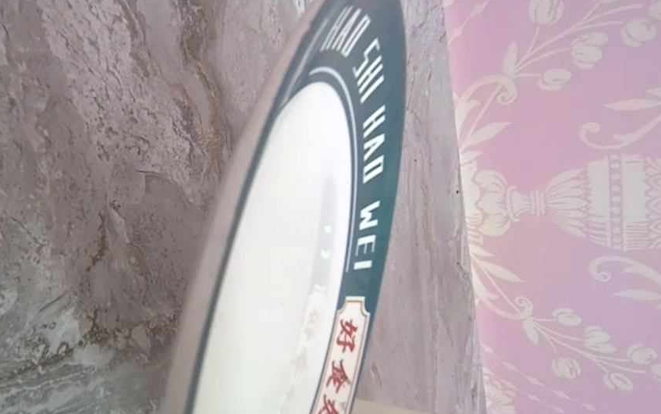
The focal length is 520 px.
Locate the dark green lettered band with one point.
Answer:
[376, 174]

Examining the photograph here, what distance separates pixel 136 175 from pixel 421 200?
0.295 meters

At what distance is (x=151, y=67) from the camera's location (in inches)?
7.65

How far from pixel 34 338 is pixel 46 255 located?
0.083 feet

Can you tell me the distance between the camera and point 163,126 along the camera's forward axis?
20.1 cm

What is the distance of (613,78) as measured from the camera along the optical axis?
1.649ft

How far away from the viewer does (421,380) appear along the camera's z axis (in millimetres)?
456

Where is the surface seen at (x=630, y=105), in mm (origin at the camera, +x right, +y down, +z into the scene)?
(220, -74, 505)

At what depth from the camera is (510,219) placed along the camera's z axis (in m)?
0.578

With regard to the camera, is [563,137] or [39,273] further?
[563,137]

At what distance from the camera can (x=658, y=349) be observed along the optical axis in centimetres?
57.2

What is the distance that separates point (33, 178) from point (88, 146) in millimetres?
24

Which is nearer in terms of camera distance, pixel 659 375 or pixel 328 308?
pixel 328 308

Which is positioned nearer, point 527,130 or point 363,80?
point 363,80

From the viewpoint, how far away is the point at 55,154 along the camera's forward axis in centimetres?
15.6

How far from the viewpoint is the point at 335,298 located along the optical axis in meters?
0.180

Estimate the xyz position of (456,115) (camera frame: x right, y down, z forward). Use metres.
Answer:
(0.109, -0.081, 0.560)

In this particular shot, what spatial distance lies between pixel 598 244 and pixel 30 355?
515mm
